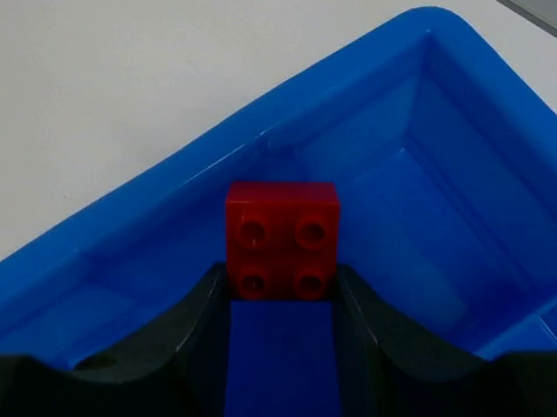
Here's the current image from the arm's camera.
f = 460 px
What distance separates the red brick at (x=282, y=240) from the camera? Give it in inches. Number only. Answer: 5.1
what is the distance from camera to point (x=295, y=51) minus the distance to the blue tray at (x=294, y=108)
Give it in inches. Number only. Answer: 4.0
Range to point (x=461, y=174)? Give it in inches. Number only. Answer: 6.7
